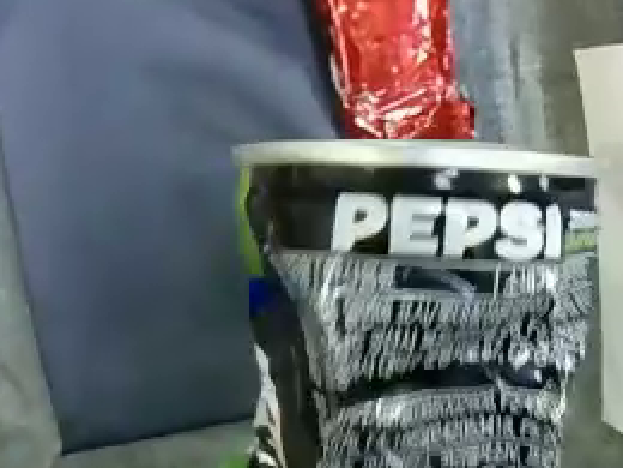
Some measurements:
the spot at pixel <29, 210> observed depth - 293 millimetres.
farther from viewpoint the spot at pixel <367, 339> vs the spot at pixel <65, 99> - The spot at pixel <65, 99>.
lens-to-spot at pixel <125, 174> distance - 303 millimetres.
